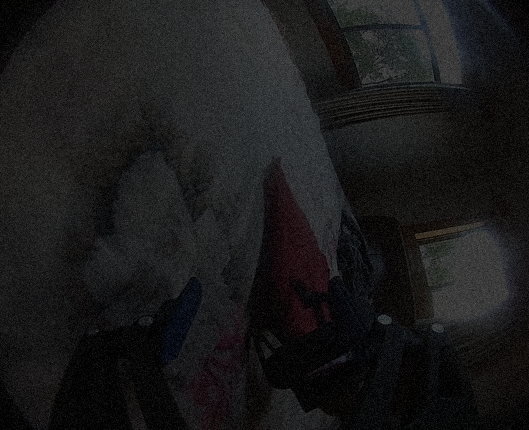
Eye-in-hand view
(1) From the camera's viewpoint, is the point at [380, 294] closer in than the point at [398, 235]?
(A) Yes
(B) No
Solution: A
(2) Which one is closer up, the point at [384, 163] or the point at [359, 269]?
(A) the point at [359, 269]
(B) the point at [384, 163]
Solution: A
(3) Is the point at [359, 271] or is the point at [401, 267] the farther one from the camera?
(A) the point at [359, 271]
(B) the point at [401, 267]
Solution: B
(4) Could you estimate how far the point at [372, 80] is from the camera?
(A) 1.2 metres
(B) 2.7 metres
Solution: A
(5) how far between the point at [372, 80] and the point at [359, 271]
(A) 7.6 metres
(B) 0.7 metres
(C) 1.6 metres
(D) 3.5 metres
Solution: C
